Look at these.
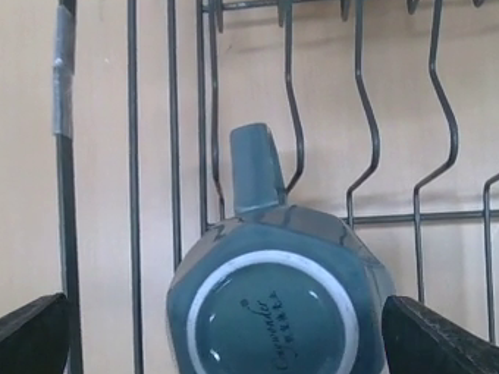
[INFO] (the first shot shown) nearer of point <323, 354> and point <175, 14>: point <323, 354>
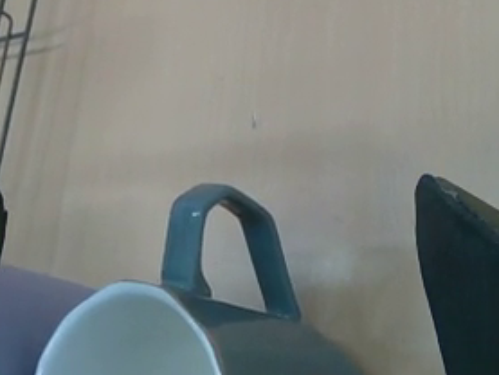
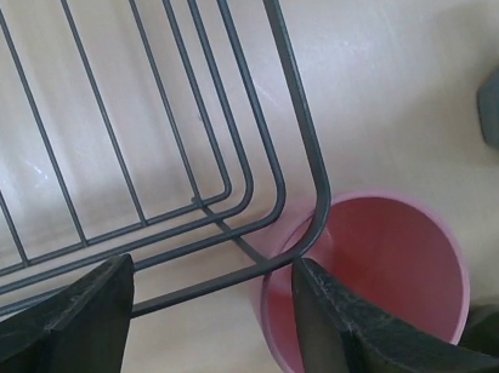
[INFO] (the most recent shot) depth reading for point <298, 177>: 267mm
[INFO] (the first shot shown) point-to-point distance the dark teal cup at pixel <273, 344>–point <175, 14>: 218mm
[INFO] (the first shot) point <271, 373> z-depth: 149mm
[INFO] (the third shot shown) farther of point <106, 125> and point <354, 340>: point <106, 125>
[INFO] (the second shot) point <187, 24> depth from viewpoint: 392mm
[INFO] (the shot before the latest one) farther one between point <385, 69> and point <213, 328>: point <385, 69>
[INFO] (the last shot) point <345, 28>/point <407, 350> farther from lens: point <345, 28>
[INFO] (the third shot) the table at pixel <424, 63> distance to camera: 278mm
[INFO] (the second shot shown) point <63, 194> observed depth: 422mm
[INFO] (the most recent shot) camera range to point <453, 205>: 284mm
